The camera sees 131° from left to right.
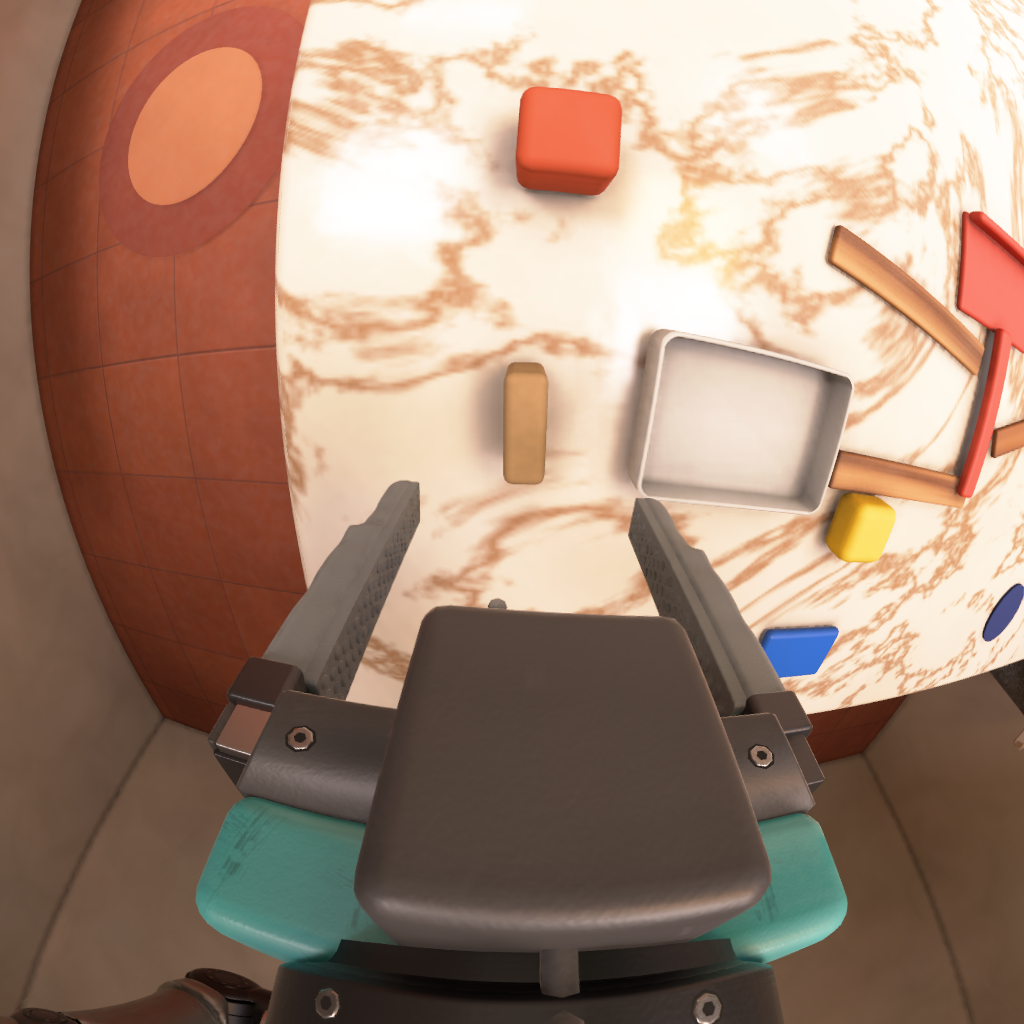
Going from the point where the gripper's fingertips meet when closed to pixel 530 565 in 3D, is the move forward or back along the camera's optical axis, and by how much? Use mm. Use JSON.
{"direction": "forward", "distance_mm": 147}

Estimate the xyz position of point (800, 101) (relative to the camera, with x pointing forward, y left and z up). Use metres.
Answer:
(0.159, -0.189, 0.269)

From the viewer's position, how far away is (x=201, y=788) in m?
1.637

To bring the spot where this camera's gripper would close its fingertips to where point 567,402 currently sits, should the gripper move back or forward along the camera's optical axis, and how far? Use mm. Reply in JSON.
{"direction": "forward", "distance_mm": 95}

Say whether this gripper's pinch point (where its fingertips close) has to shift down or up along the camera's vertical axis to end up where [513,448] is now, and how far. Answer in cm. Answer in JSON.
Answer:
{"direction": "up", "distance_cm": 3.1}

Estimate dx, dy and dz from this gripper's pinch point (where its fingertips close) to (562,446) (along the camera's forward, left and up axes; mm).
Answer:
(108, -26, 40)

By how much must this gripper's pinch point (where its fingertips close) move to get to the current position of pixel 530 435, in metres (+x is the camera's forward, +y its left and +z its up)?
(0.054, -0.004, 0.037)

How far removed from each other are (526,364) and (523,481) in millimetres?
66

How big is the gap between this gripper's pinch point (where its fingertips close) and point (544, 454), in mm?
68

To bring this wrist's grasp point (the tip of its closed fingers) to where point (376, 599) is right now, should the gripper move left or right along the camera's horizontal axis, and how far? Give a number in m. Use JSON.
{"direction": "left", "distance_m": 0.042}

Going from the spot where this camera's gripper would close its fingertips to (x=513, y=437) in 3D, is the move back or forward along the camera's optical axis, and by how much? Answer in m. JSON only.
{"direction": "forward", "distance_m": 0.055}

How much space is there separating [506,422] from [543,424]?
0.061 ft

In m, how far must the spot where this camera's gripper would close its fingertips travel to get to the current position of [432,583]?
0.178

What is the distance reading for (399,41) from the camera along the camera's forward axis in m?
0.158

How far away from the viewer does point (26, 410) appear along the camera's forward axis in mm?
1026

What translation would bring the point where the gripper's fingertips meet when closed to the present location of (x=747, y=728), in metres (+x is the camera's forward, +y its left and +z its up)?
(-0.110, -0.032, -0.035)

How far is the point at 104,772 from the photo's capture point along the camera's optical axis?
1359 millimetres

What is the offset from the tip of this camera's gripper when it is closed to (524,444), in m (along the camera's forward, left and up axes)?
(0.056, -0.001, 0.033)

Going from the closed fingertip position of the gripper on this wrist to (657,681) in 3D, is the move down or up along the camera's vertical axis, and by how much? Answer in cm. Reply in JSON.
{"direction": "down", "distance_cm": 1.8}

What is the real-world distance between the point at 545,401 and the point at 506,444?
30 millimetres
